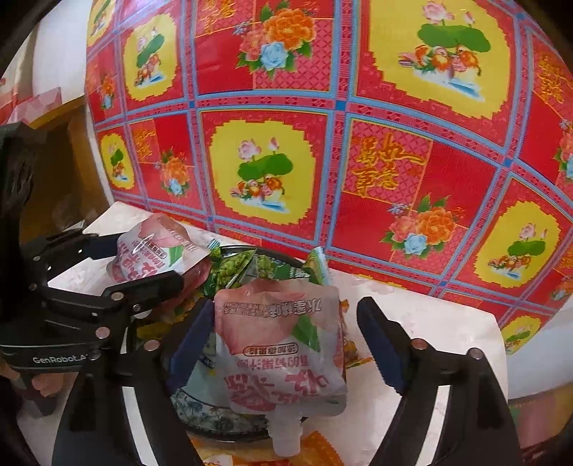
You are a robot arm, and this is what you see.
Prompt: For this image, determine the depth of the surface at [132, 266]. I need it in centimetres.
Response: 13.1 centimetres

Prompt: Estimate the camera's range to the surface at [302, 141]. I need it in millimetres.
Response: 170 millimetres

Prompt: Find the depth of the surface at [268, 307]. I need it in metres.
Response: 0.105 metres

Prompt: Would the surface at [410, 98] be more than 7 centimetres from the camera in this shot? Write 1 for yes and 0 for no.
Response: 1

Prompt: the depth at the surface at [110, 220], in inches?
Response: 11.0 inches

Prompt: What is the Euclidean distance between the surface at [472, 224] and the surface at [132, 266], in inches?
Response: 11.1 inches

